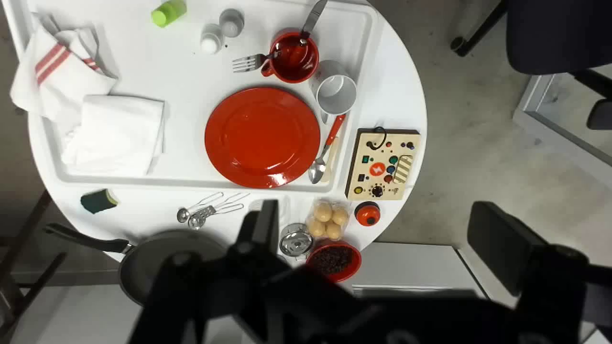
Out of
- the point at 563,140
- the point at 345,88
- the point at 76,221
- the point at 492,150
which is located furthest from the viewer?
the point at 492,150

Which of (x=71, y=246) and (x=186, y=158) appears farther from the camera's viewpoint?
(x=71, y=246)

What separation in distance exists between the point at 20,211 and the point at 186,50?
160.9cm

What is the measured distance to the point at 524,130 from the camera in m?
1.770

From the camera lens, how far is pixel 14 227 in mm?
1756

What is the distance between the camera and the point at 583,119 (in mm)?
1706

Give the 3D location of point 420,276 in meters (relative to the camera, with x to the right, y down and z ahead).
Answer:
(0.638, 0.584, 1.957)

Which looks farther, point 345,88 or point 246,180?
point 246,180

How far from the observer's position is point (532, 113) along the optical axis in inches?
64.94

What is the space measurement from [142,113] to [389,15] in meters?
1.074

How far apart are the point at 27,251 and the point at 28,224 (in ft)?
1.729

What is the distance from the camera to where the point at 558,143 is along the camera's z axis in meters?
1.519

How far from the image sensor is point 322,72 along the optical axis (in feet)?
2.211

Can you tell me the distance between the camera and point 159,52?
67.0 centimetres

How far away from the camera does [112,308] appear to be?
6.056ft

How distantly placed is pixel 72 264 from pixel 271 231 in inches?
89.05

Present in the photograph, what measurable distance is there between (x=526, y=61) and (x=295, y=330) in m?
1.204

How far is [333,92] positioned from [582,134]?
166.9cm

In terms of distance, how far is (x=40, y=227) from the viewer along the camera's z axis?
69.52 inches

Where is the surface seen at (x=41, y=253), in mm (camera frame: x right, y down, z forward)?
(-1408, 435, 1869)

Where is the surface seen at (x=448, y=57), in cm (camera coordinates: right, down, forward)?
(61.3, -49.8, 151.4)

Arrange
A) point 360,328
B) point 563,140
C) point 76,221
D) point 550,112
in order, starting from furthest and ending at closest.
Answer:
point 550,112 → point 563,140 → point 76,221 → point 360,328

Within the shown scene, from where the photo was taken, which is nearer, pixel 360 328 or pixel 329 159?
pixel 360 328
